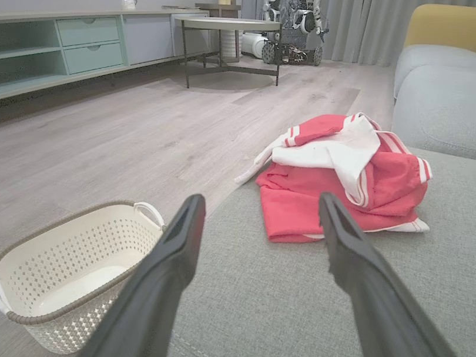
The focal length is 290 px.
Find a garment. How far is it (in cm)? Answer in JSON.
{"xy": [334, 154], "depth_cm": 29.1}
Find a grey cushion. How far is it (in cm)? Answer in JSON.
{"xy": [475, 115], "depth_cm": 70.6}
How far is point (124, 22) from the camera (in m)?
1.86
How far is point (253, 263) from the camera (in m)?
0.28
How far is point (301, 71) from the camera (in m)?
2.88
